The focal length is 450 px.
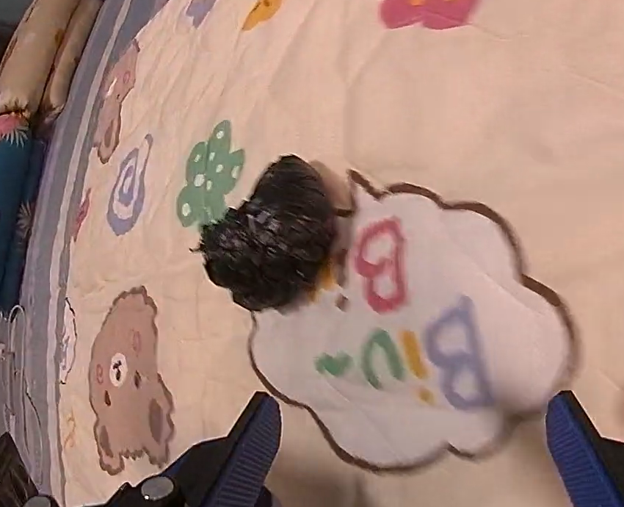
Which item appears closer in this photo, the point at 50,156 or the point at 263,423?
the point at 263,423

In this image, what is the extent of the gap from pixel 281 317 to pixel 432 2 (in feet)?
0.67

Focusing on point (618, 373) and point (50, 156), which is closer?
point (618, 373)

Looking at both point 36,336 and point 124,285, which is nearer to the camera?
point 124,285

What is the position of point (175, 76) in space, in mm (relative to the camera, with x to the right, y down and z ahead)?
(-159, -194, 461)

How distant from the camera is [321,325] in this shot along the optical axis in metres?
0.24

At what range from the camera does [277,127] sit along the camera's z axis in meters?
0.30

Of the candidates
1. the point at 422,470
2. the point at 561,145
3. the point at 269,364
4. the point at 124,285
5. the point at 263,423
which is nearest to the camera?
the point at 263,423

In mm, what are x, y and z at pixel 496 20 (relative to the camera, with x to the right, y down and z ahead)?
(86, -119, 191)

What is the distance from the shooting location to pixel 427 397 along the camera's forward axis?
0.19m

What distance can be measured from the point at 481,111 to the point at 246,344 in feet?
0.67

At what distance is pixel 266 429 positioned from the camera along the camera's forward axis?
109 mm

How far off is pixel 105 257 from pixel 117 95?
0.26 metres

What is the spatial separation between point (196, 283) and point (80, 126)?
0.93 m

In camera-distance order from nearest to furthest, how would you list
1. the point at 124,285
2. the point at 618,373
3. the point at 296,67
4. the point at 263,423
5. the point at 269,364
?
1. the point at 263,423
2. the point at 618,373
3. the point at 269,364
4. the point at 296,67
5. the point at 124,285

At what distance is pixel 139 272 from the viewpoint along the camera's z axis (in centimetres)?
43.9

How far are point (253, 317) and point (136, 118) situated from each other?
368 millimetres

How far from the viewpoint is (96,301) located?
1.746 feet

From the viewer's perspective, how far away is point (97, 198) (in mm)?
591

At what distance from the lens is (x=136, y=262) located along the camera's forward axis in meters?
0.45

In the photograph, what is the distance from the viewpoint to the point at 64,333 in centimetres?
62.4

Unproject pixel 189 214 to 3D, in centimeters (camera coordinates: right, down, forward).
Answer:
(-10.5, -3.3, 37.5)

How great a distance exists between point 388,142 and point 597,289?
0.13 meters
